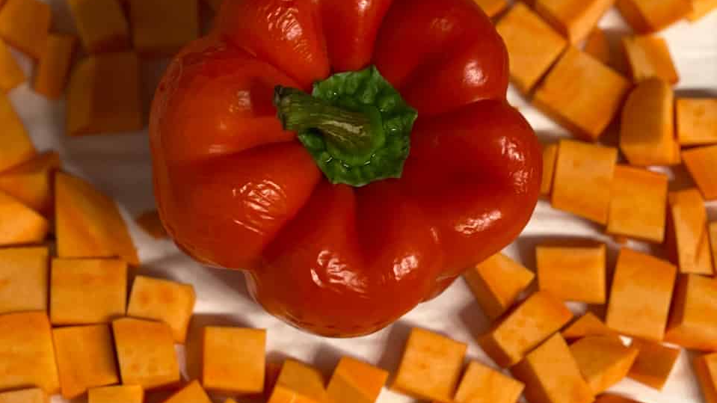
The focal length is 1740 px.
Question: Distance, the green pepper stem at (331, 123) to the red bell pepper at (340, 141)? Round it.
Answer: ~1 centimeter

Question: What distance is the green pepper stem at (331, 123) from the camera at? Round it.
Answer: The green pepper stem at (331, 123) sits about 36 centimeters away.

